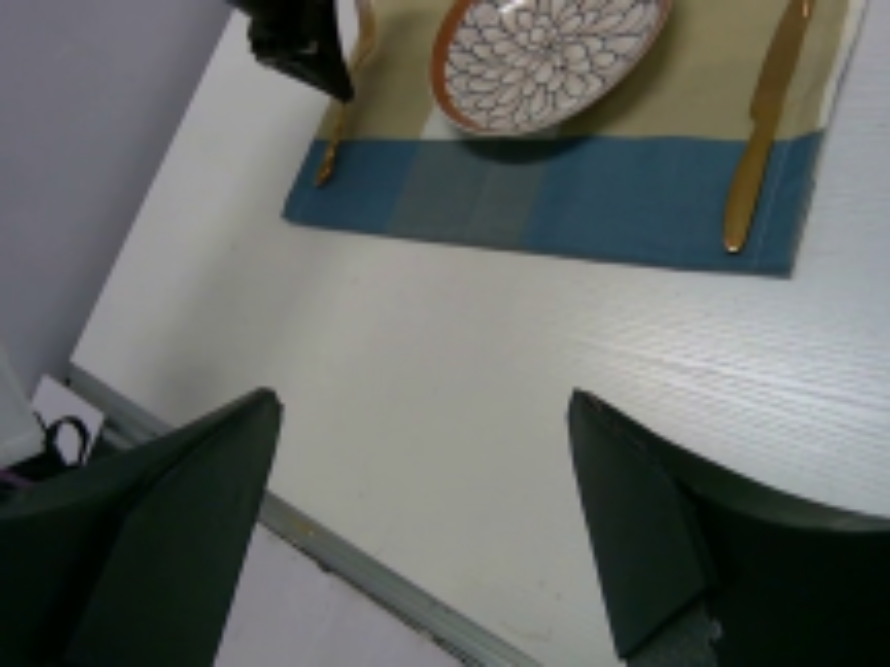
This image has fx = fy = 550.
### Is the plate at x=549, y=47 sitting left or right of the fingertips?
right

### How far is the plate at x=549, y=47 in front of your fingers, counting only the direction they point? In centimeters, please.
40.2 cm

